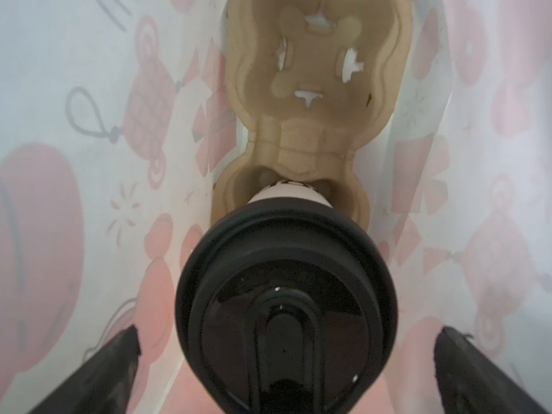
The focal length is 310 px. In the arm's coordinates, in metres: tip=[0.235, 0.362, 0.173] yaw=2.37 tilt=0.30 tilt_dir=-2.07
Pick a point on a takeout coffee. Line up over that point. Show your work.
Takeout coffee: at (286, 312)
Where the gripper would land: (284, 314)
Gap right in the image ~ 0.000 m
Gap up in the image ~ 0.000 m
Image right, in the arm's axes = (cos(yaw), sin(yaw)) = (cos(2.37), sin(2.37)) = (-0.717, 0.697)
Image up, in the arm's axes = (-sin(yaw), cos(yaw)) = (-0.697, -0.717)
Move = gap right * image right + gap up * image up = 0.000 * (-0.717, 0.697) + 0.000 * (-0.697, -0.717) = (0.000, 0.000) m
Target = tip + move = (0.235, 0.362) + (0.000, 0.000) = (0.235, 0.362) m
Length of the move = sqrt(0.000**2 + 0.000**2) = 0.000 m
Already lined up (within 0.02 m)? 0.000 < 0.02, so yes
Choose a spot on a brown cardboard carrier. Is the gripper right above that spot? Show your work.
Brown cardboard carrier: at (315, 54)
Where the gripper would land: (284, 314)
Gap right in the image ~ 0.011 m
Gap up in the image ~ 0.099 m
Image right, in the arm's axes = (cos(yaw), sin(yaw)) = (cos(2.37), sin(2.37)) = (-0.717, 0.697)
Image up, in the arm's axes = (-sin(yaw), cos(yaw)) = (-0.697, -0.717)
Move = gap right * image right + gap up * image up = 0.011 * (-0.717, 0.697) + 0.099 * (-0.697, -0.717) = (-0.077, -0.063) m
Target = tip + move = (0.235, 0.362) + (-0.077, -0.063) = (0.158, 0.299) m
Length of the move = sqrt((-0.077)**2 + (-0.063)**2) = 0.099 m
Lined up (within 0.02 m)? 0.099 >= 0.02, so no
